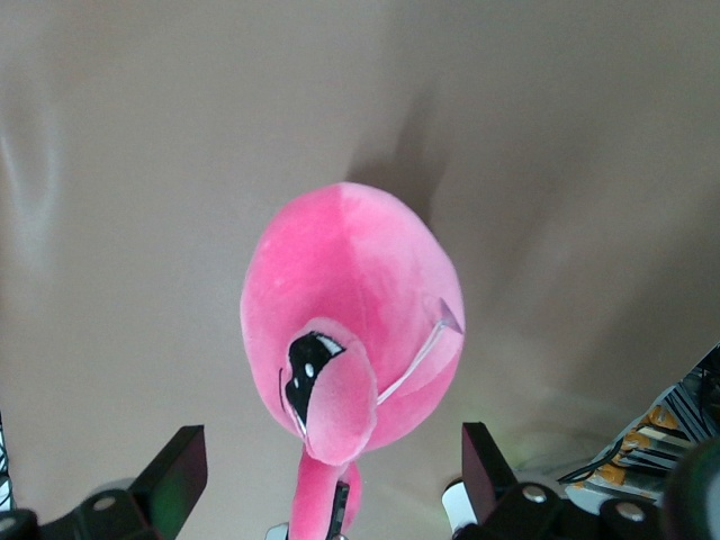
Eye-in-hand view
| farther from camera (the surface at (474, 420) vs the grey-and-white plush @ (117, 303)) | not in the image |
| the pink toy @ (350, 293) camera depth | 0.226 meters |
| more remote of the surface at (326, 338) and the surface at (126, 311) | the surface at (126, 311) |
